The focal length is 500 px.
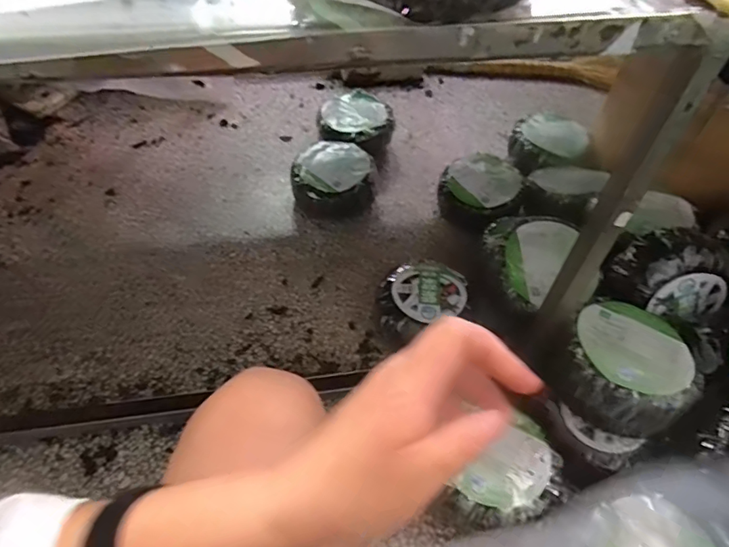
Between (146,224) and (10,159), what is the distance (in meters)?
0.485

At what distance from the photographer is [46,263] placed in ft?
3.431

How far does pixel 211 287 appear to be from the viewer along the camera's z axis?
1005mm

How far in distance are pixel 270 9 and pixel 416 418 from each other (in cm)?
33.0

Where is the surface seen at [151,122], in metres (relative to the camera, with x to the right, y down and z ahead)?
(-0.570, -0.403, 1.330)

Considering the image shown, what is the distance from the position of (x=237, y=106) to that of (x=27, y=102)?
0.534 meters

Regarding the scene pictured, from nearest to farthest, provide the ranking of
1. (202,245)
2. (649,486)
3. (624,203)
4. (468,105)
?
(624,203) → (649,486) → (202,245) → (468,105)

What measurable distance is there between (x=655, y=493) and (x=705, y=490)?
5.9 centimetres

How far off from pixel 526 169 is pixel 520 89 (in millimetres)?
442

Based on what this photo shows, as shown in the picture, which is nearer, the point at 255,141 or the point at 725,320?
the point at 725,320

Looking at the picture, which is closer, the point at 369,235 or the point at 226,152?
the point at 369,235

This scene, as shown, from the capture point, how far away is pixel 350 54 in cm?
36.9

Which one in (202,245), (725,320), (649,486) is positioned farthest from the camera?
(202,245)

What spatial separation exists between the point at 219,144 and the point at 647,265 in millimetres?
1033

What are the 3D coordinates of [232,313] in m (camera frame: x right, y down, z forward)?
(-0.258, 0.078, 0.974)

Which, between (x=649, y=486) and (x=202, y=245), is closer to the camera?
(x=649, y=486)

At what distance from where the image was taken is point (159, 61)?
1.076ft

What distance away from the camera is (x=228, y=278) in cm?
101.9

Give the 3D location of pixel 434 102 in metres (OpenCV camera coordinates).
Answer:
(0.206, -0.504, 1.464)

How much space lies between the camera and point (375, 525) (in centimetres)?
21.2

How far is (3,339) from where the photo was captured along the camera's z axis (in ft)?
3.042

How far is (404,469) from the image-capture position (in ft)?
0.691

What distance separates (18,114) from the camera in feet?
4.327
